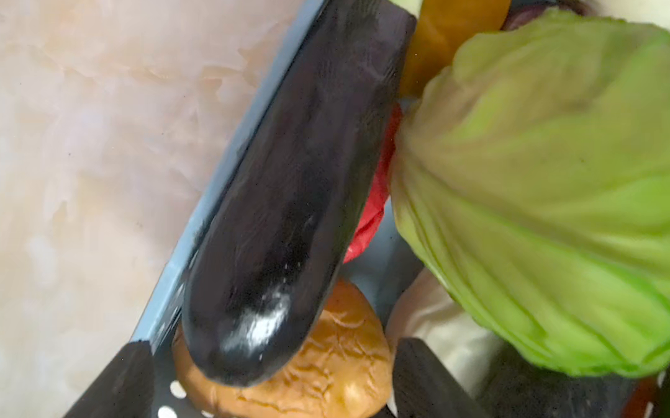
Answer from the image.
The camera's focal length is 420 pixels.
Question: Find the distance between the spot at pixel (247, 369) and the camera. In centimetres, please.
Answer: 12.3 centimetres.

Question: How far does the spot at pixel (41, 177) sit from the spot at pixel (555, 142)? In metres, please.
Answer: 0.225 metres.

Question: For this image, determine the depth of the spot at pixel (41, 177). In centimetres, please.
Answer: 19.8 centimetres.

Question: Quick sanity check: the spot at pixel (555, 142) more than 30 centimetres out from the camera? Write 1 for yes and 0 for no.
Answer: 0

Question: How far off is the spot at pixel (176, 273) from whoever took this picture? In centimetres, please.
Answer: 13.5 centimetres.

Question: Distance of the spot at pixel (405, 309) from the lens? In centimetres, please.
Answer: 20.1 centimetres.

